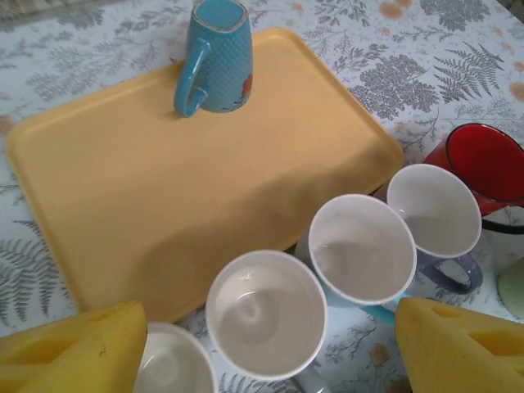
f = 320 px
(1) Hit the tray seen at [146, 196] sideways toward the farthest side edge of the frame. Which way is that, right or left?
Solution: right
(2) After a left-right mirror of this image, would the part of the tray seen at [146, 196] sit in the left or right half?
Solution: right
